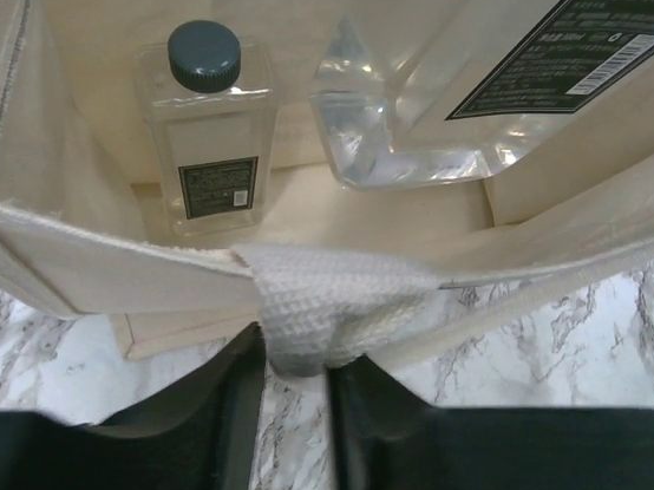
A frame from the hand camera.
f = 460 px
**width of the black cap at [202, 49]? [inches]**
Around 1.3 in, I'd say.

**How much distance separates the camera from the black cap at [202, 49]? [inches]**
Looks like 8.9 in.

